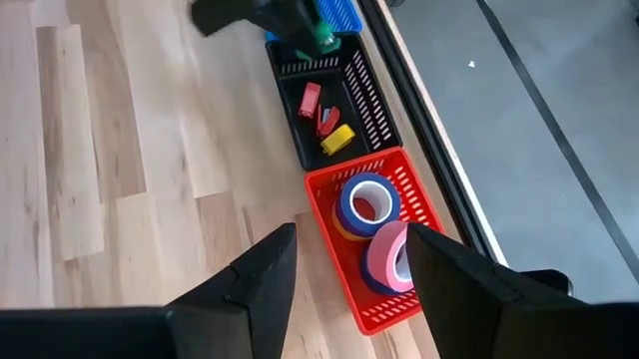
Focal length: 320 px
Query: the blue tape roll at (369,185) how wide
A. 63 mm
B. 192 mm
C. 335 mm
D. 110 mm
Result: A
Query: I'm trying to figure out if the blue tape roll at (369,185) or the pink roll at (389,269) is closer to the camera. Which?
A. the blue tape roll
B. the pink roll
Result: B
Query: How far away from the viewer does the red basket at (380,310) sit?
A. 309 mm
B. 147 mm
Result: A
